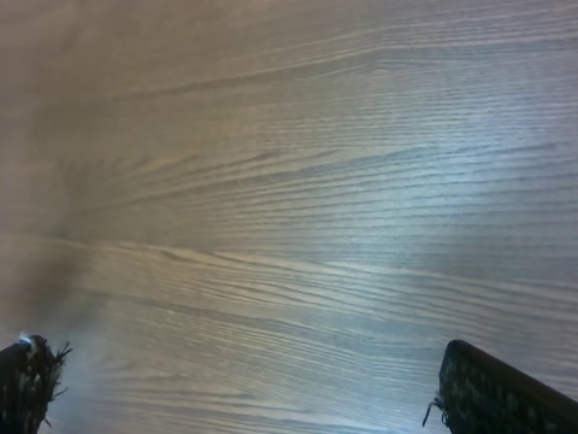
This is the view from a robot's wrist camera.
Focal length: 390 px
what depth is the point at (290, 403) at
Use cm. Just the number.
43.7
Figure out whether the point at (40, 180) or the point at (546, 298) is nearer the camera.
point at (546, 298)
Is it more than 25 centimetres from the camera to the point at (57, 69)?
yes
Can you tell if the point at (518, 183) is closer to the camera than the point at (295, 403)?
yes
Camera-to-point at (202, 182) range (cm)? Just the number.
47.9
